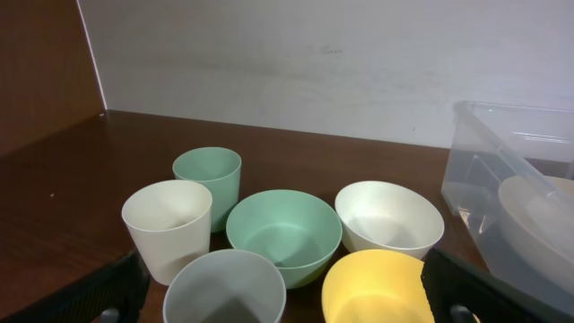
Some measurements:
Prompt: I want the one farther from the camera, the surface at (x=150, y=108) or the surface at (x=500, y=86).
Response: The surface at (x=150, y=108).

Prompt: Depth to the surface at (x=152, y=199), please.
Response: 0.291m.

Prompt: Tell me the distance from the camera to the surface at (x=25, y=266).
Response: 0.302m.

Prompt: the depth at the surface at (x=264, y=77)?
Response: 0.604m.

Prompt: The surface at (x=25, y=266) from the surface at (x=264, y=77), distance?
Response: 0.472m.

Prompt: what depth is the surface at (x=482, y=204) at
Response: 0.332m.

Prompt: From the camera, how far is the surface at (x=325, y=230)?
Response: 0.331m.

